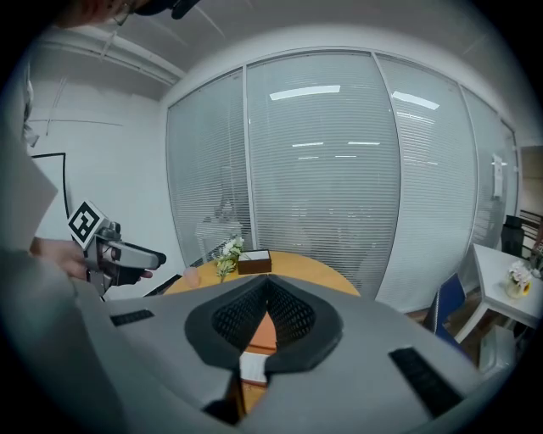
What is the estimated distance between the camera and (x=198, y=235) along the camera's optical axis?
1296 mm

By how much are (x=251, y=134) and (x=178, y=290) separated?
1.14m

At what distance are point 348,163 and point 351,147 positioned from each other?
0.353 ft

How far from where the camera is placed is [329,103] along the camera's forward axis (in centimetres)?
67.6

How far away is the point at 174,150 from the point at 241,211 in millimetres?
1096

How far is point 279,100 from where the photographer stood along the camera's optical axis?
0.76m

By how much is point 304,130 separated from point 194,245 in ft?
5.16

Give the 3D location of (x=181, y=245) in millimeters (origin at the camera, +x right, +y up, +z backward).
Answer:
(-1172, -400, -1449)

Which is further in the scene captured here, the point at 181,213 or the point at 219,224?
the point at 181,213

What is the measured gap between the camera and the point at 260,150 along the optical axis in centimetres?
89.5

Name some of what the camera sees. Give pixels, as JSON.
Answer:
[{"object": "package", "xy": [250, 370]}]

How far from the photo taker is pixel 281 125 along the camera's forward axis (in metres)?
0.81

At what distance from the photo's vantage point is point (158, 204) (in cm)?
122.7

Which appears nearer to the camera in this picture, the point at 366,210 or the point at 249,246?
the point at 366,210

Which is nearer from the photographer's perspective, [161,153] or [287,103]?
[287,103]

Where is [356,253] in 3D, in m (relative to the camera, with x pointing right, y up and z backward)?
(0.653, -0.300, -0.854)

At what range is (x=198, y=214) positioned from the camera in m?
1.23

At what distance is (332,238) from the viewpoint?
2.913 ft
